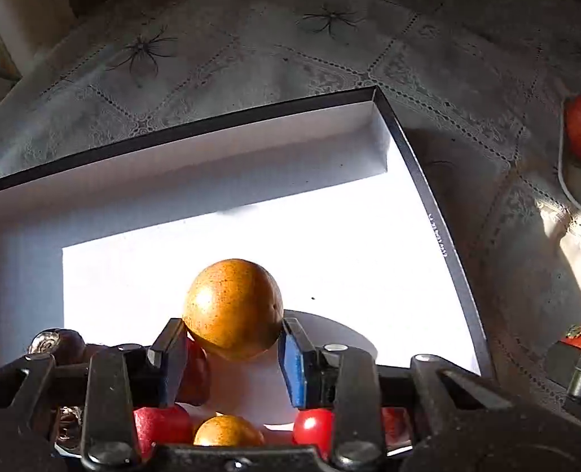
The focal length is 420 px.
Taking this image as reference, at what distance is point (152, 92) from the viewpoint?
32.0cm

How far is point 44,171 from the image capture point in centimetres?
24.1

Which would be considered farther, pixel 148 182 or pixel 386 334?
pixel 148 182

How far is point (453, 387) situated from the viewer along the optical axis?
0.088 meters

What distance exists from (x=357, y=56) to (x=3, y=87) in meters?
0.416

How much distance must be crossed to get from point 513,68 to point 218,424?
385 millimetres

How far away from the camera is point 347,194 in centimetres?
26.6

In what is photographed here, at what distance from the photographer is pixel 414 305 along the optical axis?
23.7 cm

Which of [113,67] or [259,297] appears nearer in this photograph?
[259,297]

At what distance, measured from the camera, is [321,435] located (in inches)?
7.01

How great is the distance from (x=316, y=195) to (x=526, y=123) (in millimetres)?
208

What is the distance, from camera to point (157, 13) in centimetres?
37.4

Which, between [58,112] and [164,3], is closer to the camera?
[58,112]

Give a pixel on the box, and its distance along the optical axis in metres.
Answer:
(435, 223), 0.222 metres

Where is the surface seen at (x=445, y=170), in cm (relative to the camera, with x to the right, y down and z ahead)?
(10.7, -4.4, 27.5)

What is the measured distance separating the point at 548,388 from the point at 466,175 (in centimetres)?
16.0

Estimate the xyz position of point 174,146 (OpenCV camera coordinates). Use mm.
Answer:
(-72, -57, 253)

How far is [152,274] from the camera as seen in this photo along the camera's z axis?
24.5 cm
